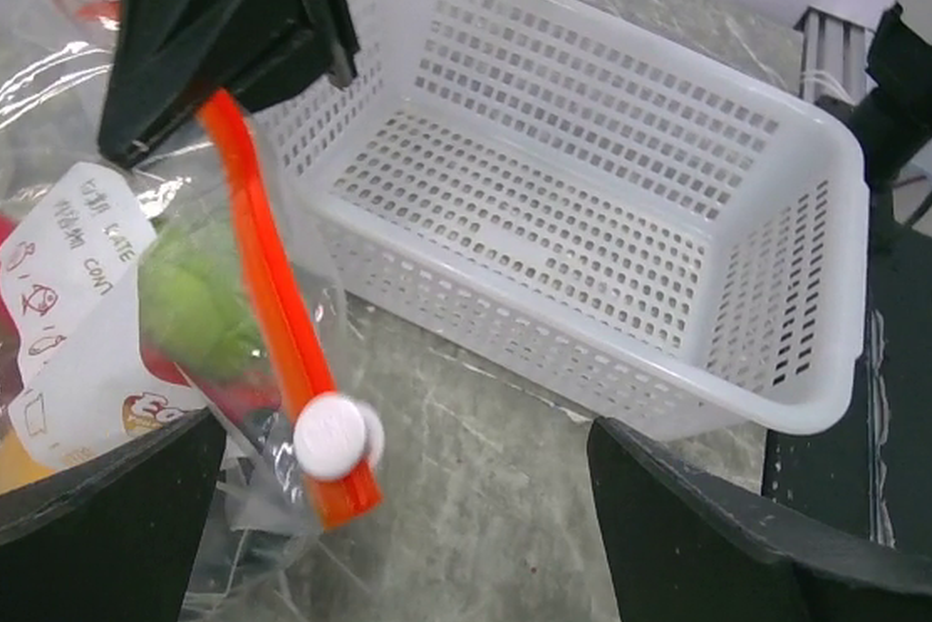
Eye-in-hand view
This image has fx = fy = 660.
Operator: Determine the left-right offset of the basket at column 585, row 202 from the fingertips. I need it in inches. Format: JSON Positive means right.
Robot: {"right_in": 4.6}
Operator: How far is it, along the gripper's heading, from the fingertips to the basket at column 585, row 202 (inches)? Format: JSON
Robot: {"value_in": 12.4}
